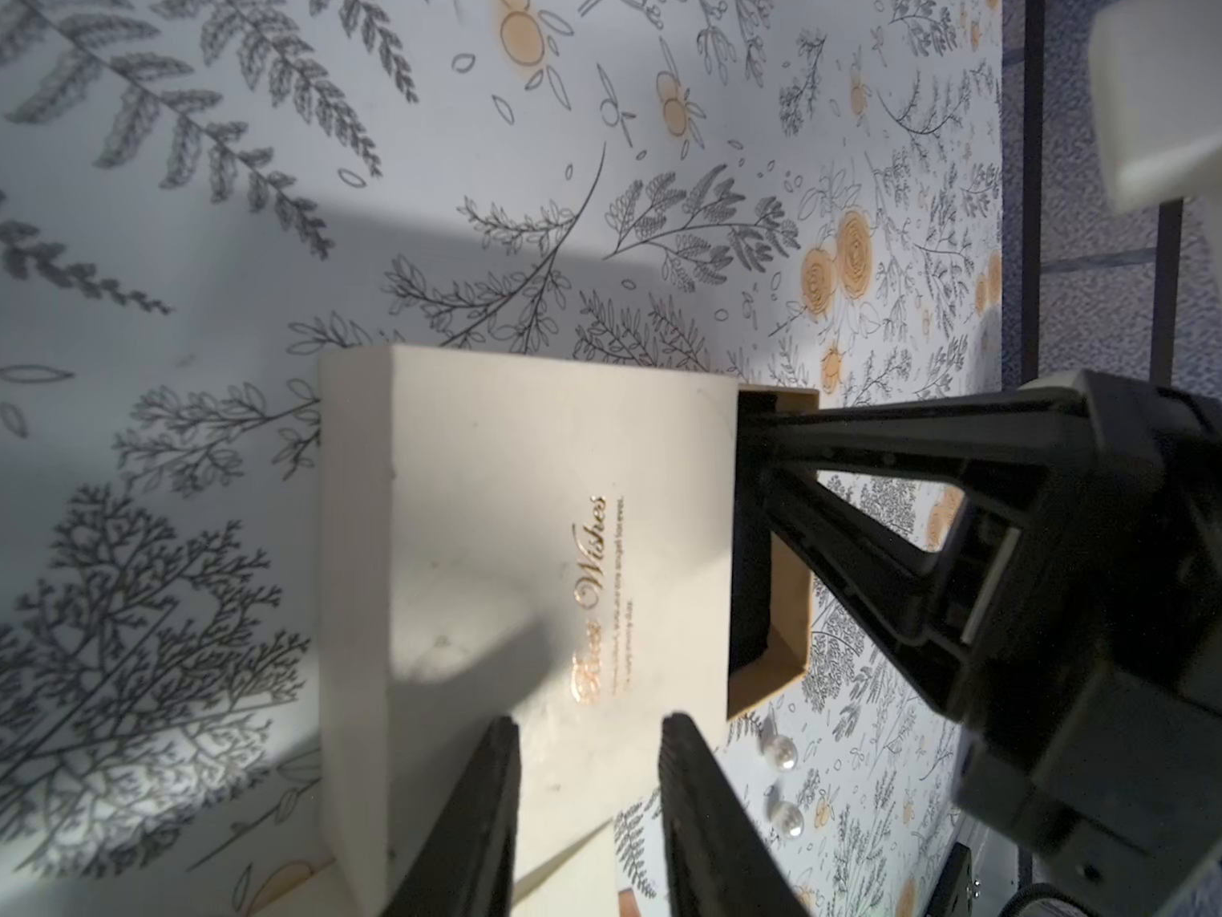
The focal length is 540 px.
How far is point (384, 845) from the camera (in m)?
0.085
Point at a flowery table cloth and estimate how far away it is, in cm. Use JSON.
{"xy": [160, 172], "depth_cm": 8.9}
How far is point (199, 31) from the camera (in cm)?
9.1
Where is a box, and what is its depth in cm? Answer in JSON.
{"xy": [524, 487], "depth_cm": 9.5}
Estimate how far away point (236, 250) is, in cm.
9.6
